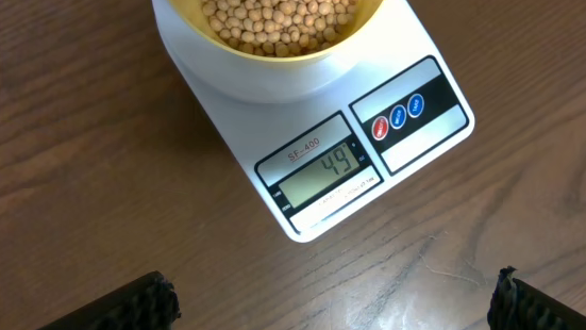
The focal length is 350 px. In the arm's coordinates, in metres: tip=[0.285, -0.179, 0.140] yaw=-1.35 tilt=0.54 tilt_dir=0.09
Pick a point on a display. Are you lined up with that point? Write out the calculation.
Display: at (317, 176)
Going straight down, the gripper lands at: (317, 239)
Error right in the image: about -0.002 m
Error up in the image: about 0.043 m
Image right, in the arm's axes = (cos(yaw), sin(yaw)) = (cos(-1.35), sin(-1.35)) = (0.219, -0.976)
Image up, in the arm's axes = (-sin(yaw), cos(yaw)) = (0.976, 0.219)
Move = error right * image right + error up * image up = -0.002 * (0.219, -0.976) + 0.043 * (0.976, 0.219) = (0.042, 0.011) m
Goal = tip + move = (0.285, -0.179) + (0.042, 0.011) = (0.327, -0.168) m
Length of the move = sqrt(0.042^2 + 0.011^2) = 0.043 m
Lined up (within 0.02 m)? 0.043 >= 0.02, so no
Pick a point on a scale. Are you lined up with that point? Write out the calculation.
Scale: at (327, 147)
Going straight down, the gripper lands at: (317, 239)
Error right in the image: about 0.005 m
Error up in the image: about 0.061 m
Image right, in the arm's axes = (cos(yaw), sin(yaw)) = (cos(-1.35), sin(-1.35)) = (0.219, -0.976)
Image up, in the arm's axes = (-sin(yaw), cos(yaw)) = (0.976, 0.219)
Move = error right * image right + error up * image up = 0.005 * (0.219, -0.976) + 0.061 * (0.976, 0.219) = (0.061, 0.008) m
Goal = tip + move = (0.285, -0.179) + (0.061, 0.008) = (0.346, -0.171) m
Length of the move = sqrt(0.061^2 + 0.008^2) = 0.062 m
Lined up (within 0.02 m)? 0.062 >= 0.02, so no
